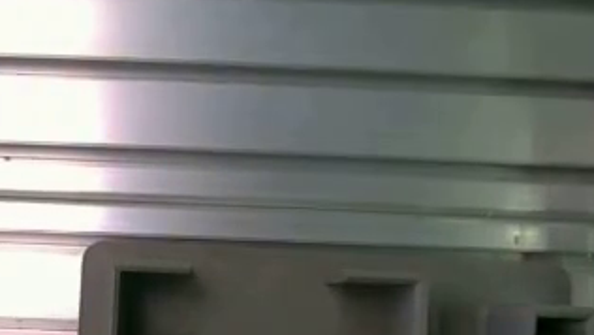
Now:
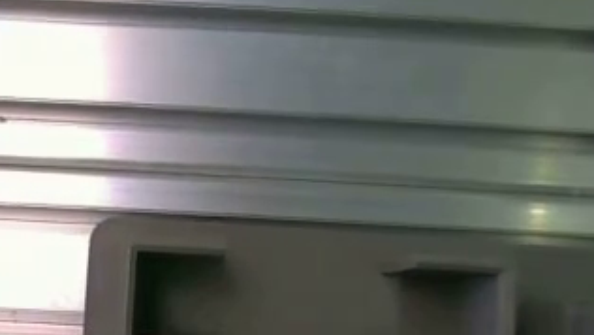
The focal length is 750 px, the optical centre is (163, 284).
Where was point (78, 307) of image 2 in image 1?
[73, 316]
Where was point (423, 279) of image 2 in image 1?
[364, 289]
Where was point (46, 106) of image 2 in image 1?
[43, 148]
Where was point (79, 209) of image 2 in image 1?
[73, 234]
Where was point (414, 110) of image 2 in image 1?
[352, 146]
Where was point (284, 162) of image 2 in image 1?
[244, 192]
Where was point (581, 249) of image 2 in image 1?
[493, 261]
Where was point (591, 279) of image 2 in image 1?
[501, 286]
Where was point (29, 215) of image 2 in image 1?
[31, 239]
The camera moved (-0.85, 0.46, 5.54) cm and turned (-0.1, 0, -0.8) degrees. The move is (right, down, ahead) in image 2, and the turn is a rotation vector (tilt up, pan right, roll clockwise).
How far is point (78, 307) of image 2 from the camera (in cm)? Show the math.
In image 1: (73, 316)
Lens distortion: small
Corrected for the turn = (73, 316) rotated by (0.1, 0, 0.8) degrees = (73, 313)
Parallax in y = 313 - 307 = 6 px, too small to triangulate
Depth: about 28.2 cm
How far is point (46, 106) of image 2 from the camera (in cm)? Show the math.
In image 1: (43, 148)
Lens distortion: small
Corrected for the turn = (43, 148) rotated by (0.1, 0, 0.8) degrees = (45, 145)
Parallax in y = 145 - 106 = 39 px
Pixels from centre = 145 - 284 = -139 px
Depth = (focal length * move down - pixels from centre * move ahead) / parallax = (750 * 0.46 - (-139) * 5.54) / 39 = (345 - (-770.06)) / 39 = 1115.06 / 39 = 28.6 cm
